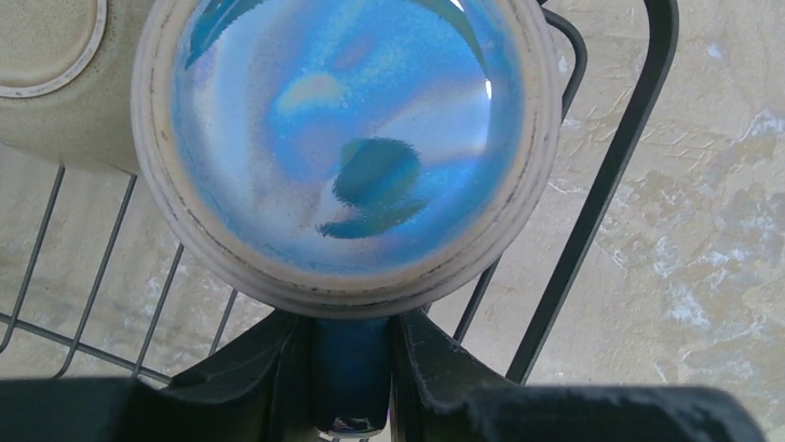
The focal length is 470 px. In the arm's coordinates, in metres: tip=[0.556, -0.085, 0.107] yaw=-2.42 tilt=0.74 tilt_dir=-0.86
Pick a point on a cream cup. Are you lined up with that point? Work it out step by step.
Cream cup: pixel (9, 11)
Where the gripper would land if it went straight down: (357, 284)
Offset right in the picture: about -0.103 m
Offset up in the picture: about 0.083 m
Picture right, in the arm's axes = (cos(yaw), sin(yaw)) = (cos(-2.42), sin(-2.42)) = (-0.751, -0.661)
Picture up, in the arm's axes = (-sin(yaw), cos(yaw)) = (0.661, -0.751)
Move = offset right * picture right + offset up * picture up = -0.103 * (-0.751, -0.661) + 0.083 * (0.661, -0.751) = (0.132, 0.006) m
Goal = tip + move = (0.556, -0.085) + (0.132, 0.006) = (0.688, -0.079) m
Distance to move = sqrt(0.132^2 + 0.006^2) = 0.132 m
Lined up (within 0.02 m)? 0.132 >= 0.02, so no
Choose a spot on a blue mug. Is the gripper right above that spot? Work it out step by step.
Blue mug: pixel (349, 120)
Where the gripper would land if it went straight down: (357, 284)
Offset right in the picture: about 0.000 m
Offset up in the picture: about 0.047 m
Picture right, in the arm's axes = (cos(yaw), sin(yaw)) = (cos(-2.42), sin(-2.42)) = (-0.751, -0.661)
Picture up, in the arm's axes = (-sin(yaw), cos(yaw)) = (0.661, -0.751)
Move = offset right * picture right + offset up * picture up = 0.000 * (-0.751, -0.661) + 0.047 * (0.661, -0.751) = (0.031, -0.035) m
Goal = tip + move = (0.556, -0.085) + (0.031, -0.035) = (0.587, -0.120) m
Distance to move = sqrt(0.031^2 + (-0.035)^2) = 0.047 m
Lined up (within 0.02 m)? 0.047 >= 0.02, so no
